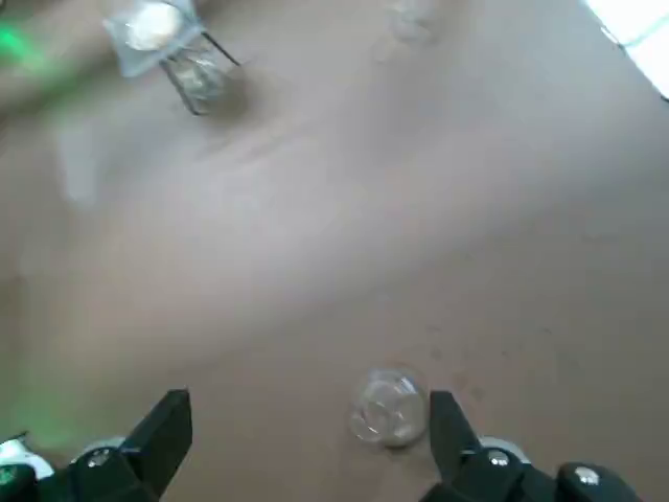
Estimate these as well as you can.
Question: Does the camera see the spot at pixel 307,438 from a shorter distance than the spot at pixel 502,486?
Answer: no

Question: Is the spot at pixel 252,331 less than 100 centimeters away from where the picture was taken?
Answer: yes

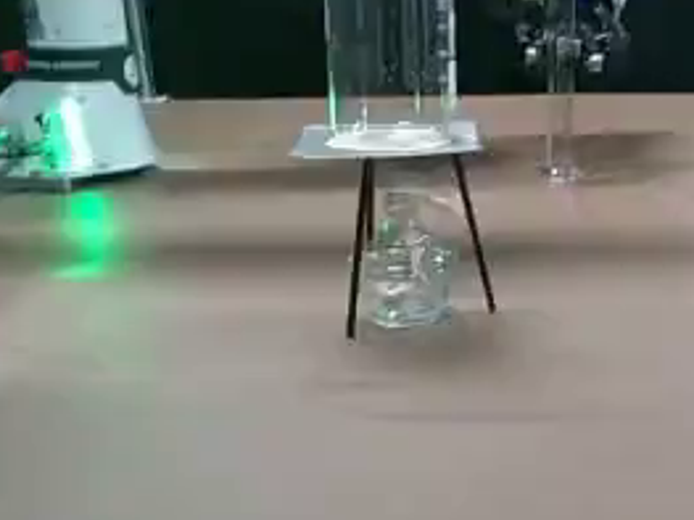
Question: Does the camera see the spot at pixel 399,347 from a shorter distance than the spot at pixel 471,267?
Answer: yes

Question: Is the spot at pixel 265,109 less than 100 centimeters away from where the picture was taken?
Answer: no

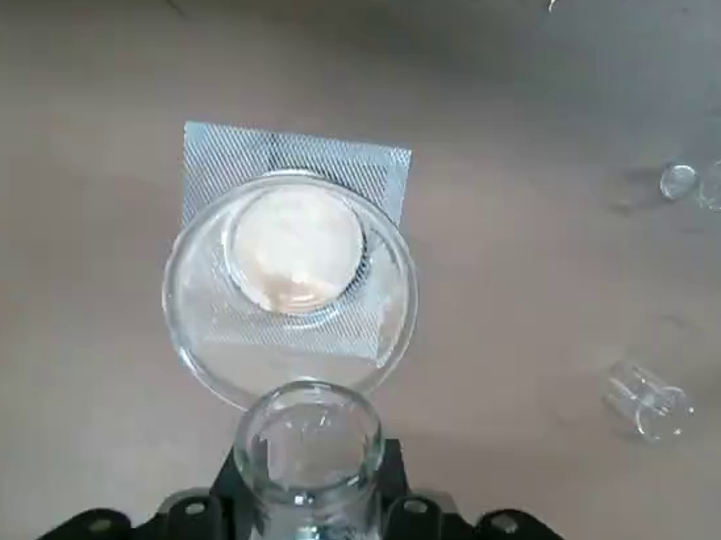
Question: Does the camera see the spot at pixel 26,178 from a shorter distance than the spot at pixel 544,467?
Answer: yes

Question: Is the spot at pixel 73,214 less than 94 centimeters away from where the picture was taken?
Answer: yes

